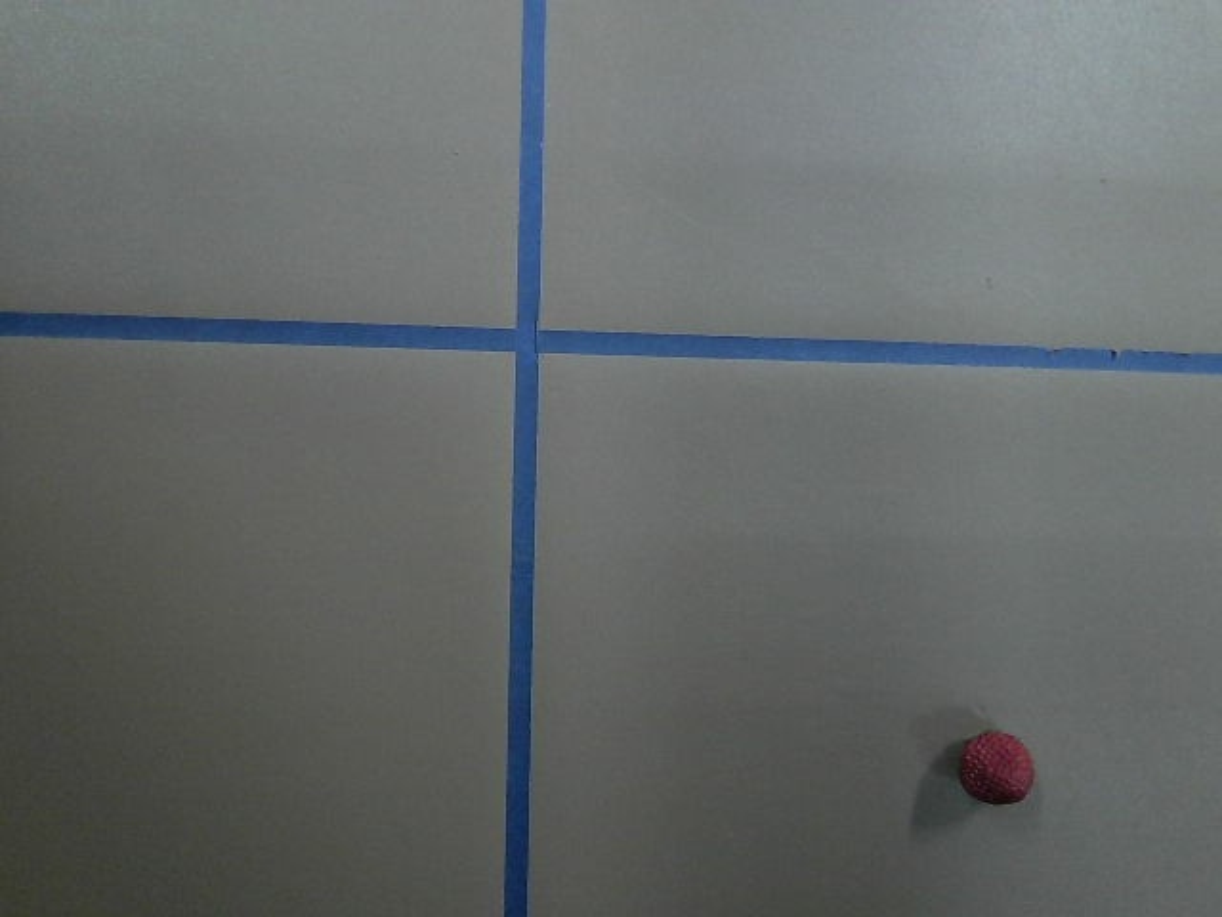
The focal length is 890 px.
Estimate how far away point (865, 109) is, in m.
0.391
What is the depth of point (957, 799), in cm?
39.5
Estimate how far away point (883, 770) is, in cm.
39.2
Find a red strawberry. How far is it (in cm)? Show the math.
Location: (995, 765)
Endpoints: (961, 767), (1033, 767)
Size in the image = 1033 − 961 = 72 px
Actual size ≈ 2.9 cm
Distance = focal length × actual size / size in the image = 890 × 2.9 / 72 = 35.8 cm
